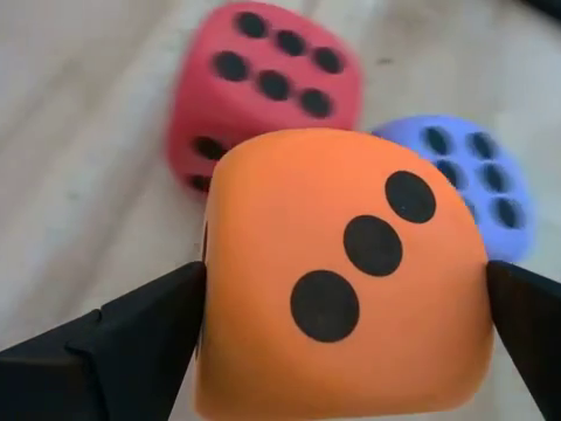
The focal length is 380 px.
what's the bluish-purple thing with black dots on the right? a rounded die
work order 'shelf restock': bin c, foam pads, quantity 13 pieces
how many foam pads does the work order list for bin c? it lists 13 pieces.
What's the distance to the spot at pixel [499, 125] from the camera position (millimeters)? Looks like 325 mm.
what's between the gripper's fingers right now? an orange die
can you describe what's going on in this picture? a gripper with black fingers has an orange die up close, with three black dots facing the camera. behind it are a red die and a bluish-purple die, both a bit blurry. they're over a pale, light-colored surface.
